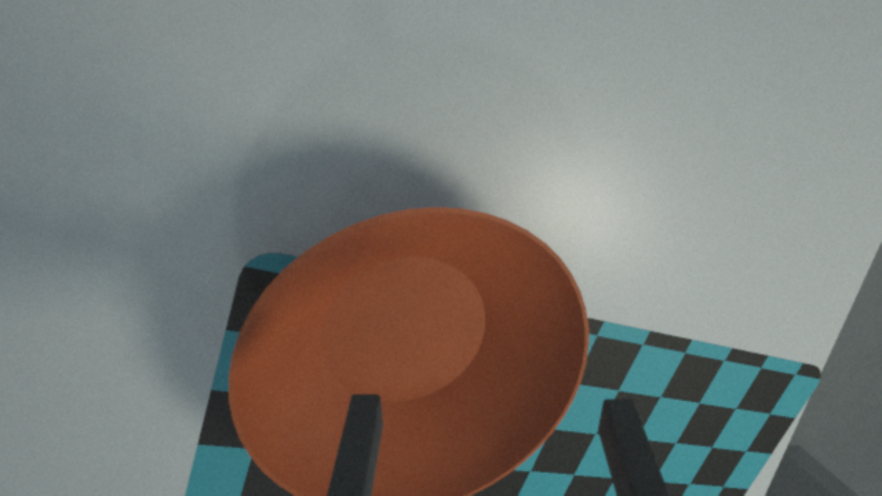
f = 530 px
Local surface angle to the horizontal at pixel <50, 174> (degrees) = 0
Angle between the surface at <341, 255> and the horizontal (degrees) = 45
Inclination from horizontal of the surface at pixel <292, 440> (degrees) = 48
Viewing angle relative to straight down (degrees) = 28
